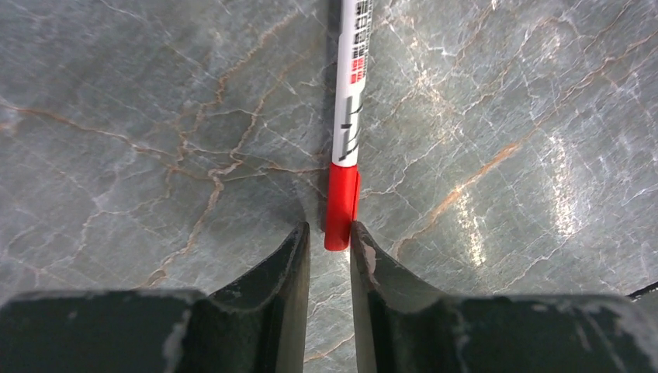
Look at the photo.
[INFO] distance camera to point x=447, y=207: 16 cm
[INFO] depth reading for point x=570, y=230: 19 cm
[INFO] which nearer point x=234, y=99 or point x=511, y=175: Point x=234, y=99
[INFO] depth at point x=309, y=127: 13 cm
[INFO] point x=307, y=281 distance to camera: 13 cm
